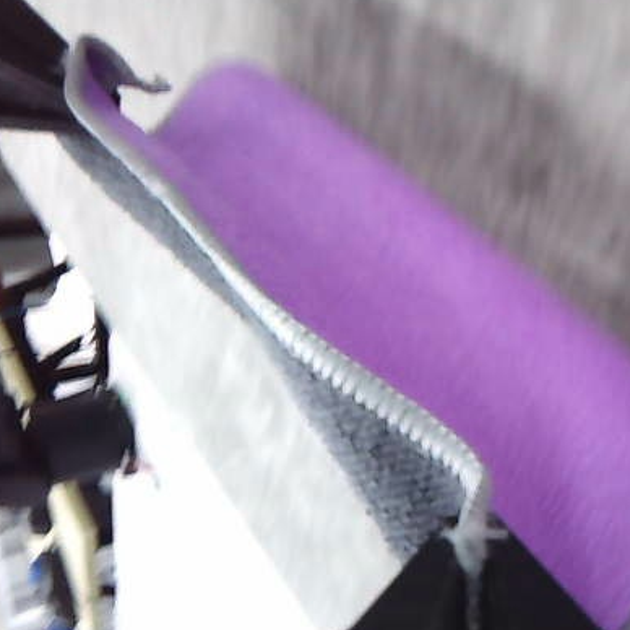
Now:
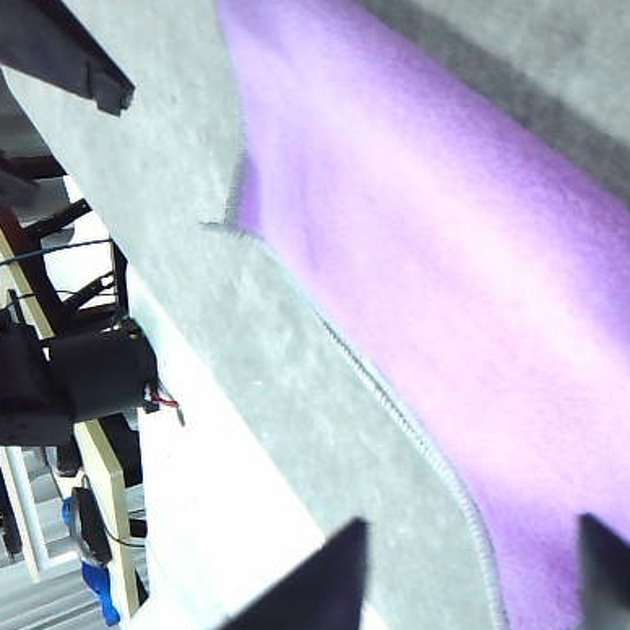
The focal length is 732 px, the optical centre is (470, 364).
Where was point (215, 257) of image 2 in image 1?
[200, 331]
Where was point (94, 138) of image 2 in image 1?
[86, 210]
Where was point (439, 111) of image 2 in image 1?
[419, 224]
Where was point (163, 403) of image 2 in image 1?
[139, 467]
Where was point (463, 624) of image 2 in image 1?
out of view
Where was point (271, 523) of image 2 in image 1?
[246, 595]
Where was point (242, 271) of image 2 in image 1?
[227, 348]
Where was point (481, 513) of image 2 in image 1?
hidden
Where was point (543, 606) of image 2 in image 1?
out of view
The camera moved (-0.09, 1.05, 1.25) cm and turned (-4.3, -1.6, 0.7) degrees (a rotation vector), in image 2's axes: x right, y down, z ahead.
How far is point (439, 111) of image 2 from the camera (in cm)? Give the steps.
In image 1: (419, 224)
Lens distortion: small
Without the rotation = (419, 224) rotated by (4.3, 1.6, -0.7) degrees = (437, 167)
Parallax in y = 167 − 111 = 56 px
Pixels from centre = 167 − 364 = -197 px
Depth = (focal length × move down − pixels from centre × move ahead) / parallax = (732 × 1.05 − (-197) × 1.25) / 56 = (768.6 − (-246.25)) / 56 = 1014.85 / 56 = 18.1 cm
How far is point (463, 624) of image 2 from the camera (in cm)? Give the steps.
In image 1: out of view, so can't triangulate
Estimated depth ≈ 27.4 cm
